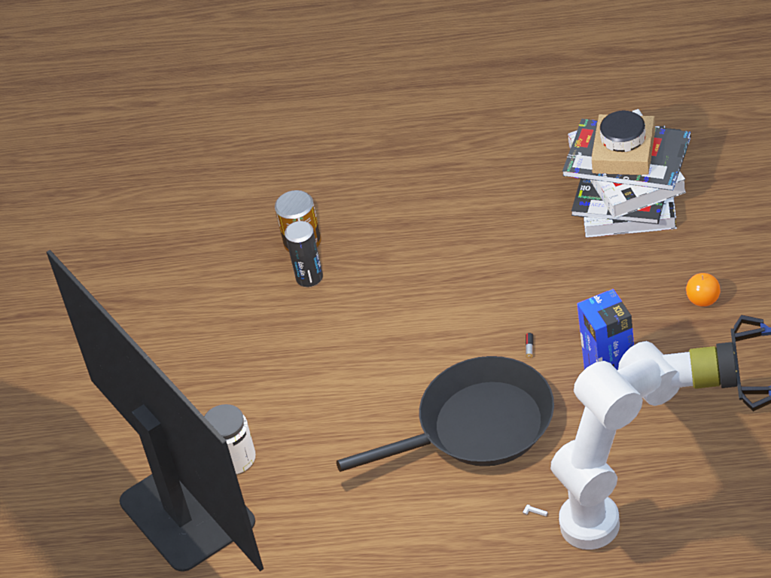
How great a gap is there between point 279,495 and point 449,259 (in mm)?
616

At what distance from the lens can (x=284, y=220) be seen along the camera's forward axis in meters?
4.437

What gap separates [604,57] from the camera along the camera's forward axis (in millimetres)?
4766

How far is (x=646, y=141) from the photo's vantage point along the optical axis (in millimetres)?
4406

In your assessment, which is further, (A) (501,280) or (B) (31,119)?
(B) (31,119)

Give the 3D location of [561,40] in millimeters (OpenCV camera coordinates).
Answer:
(362, -512, 4819)

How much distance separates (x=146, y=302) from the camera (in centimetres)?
447.5

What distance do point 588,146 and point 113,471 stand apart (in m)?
1.095

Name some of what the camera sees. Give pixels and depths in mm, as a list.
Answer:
- pan [476,414]: 4176 mm
- battery [529,345]: 4256 mm

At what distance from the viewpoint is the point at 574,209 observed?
4.429 metres

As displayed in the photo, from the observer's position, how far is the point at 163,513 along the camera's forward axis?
4112 mm

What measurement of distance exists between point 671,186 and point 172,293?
970mm

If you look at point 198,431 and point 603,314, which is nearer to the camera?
point 198,431

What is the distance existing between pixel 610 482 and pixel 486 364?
0.444m

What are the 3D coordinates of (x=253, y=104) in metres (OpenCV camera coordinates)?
(-0.272, -0.378, 4.810)

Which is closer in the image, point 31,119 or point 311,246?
point 311,246

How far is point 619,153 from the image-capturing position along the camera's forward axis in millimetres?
4393

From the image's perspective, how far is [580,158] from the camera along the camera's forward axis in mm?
4450
